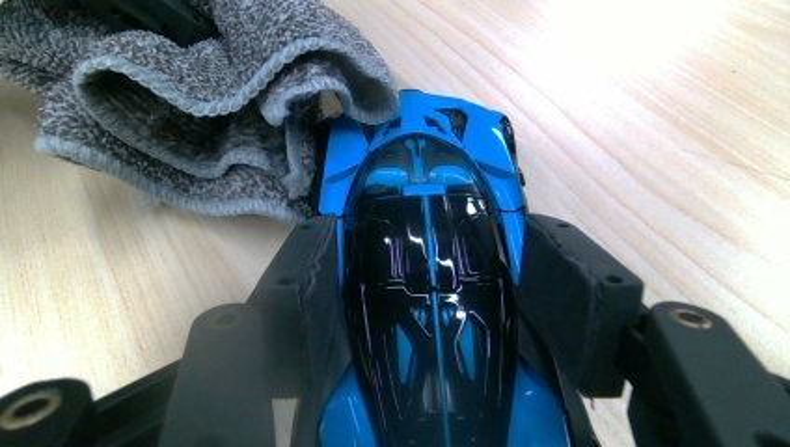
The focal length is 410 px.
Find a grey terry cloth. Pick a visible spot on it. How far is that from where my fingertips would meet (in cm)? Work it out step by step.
Where the fingertips would meet: at (426, 254), depth: about 11.2 cm
Grey terry cloth: at (207, 161), depth: about 13.7 cm
Ahead = object depth - fingertip depth = 13.7 - 11.2 = 2.5 cm
Right of the fingertips: about -7.2 cm
Down from the fingertips: about -3.0 cm
Distance = sqrt(ahead^2 + right^2 + down^2) = sqrt(2.5^2 + (-7.2)^2 + (-3.0)^2) = 8.2 cm
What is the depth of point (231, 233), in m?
0.144
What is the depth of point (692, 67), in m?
0.183
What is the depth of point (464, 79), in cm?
18.3
